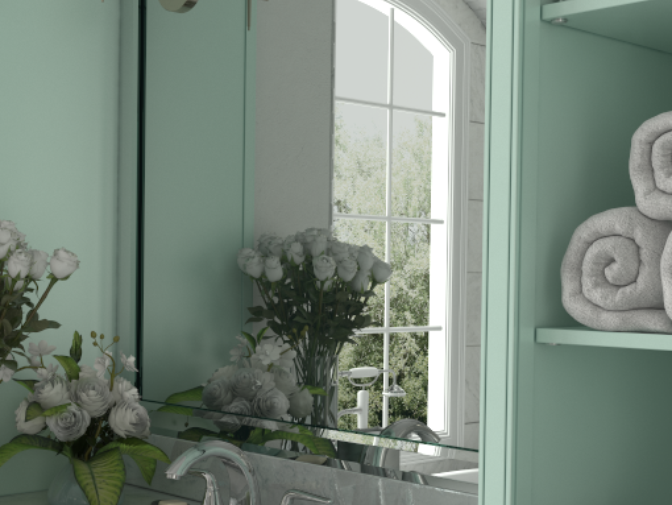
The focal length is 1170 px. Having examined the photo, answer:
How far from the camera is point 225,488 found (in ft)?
8.33

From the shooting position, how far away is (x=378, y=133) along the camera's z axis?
226 cm

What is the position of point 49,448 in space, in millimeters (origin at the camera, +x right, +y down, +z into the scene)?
(-630, 432, 2518)

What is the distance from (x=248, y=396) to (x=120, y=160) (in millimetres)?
717

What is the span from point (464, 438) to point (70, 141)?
1237mm

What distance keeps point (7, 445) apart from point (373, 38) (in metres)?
1.15

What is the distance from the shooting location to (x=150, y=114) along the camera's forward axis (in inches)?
110

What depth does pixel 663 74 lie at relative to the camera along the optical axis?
5.77 feet

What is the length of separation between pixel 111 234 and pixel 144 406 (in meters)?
0.43

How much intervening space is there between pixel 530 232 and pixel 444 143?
0.66m

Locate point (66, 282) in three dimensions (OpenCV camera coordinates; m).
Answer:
(-0.64, 0.07, 2.75)

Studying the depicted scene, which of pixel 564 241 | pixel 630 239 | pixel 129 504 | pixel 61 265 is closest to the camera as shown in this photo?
pixel 630 239

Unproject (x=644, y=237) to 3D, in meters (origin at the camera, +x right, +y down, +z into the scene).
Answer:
(0.37, -0.02, 1.43)

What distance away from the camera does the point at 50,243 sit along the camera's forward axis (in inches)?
107

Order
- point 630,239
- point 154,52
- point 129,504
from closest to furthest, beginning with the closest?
point 630,239
point 129,504
point 154,52

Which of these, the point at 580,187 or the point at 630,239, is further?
the point at 580,187

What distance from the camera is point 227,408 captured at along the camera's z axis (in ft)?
8.41

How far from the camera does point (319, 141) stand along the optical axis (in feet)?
7.80

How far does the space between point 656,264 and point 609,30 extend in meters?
0.36

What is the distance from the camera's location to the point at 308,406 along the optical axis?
2.38 metres

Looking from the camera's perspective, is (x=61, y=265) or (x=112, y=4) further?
(x=112, y=4)

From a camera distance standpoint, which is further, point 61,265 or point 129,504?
point 129,504

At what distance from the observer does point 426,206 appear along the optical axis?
2178mm
